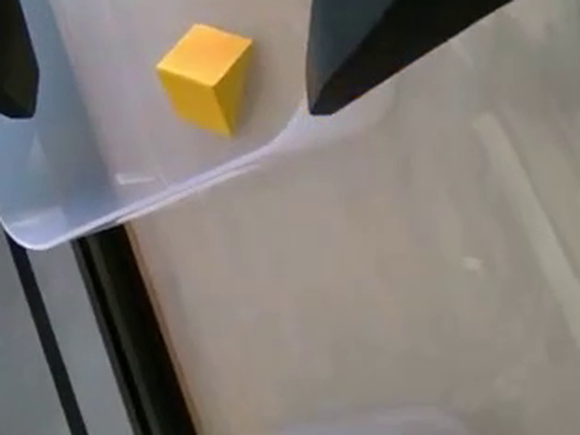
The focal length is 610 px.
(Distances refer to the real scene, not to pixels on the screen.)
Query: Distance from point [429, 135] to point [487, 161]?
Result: About 2.2 centimetres
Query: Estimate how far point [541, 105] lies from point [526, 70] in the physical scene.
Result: About 1.2 centimetres
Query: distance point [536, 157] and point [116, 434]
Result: About 155.7 centimetres
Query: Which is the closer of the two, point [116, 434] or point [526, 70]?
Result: Point [526, 70]
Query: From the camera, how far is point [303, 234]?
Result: About 25.1 centimetres
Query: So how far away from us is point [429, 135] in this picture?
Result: About 22.0 centimetres
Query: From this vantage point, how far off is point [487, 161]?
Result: About 21.2 centimetres
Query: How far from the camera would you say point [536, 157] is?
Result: About 20.4 centimetres
